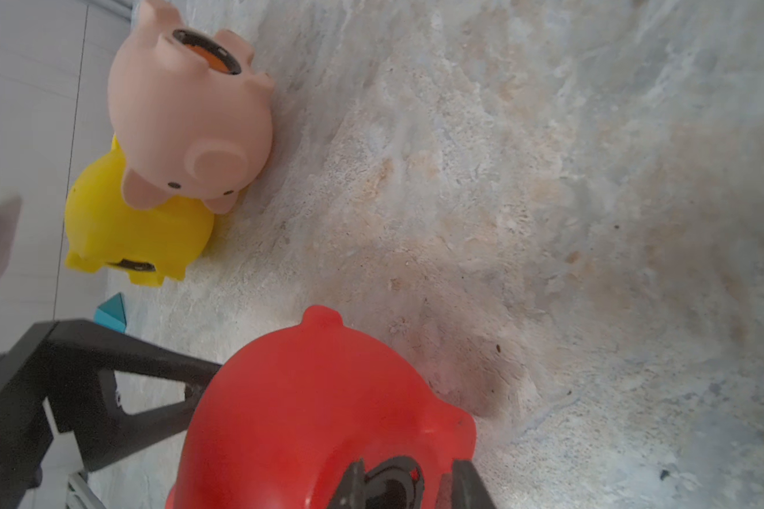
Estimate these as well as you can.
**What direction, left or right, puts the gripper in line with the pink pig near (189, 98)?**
left

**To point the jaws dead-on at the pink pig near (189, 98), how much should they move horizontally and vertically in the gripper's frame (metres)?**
left by 0.140 m, up by 0.062 m

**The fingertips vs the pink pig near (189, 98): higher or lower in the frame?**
lower

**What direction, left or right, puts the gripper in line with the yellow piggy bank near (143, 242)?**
left

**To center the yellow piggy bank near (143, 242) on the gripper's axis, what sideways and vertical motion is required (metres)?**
left by 0.211 m, down by 0.039 m

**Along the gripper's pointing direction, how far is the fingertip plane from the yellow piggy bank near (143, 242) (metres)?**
roughly 0.214 m

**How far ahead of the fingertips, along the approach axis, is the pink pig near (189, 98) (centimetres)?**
roughly 19.7 cm

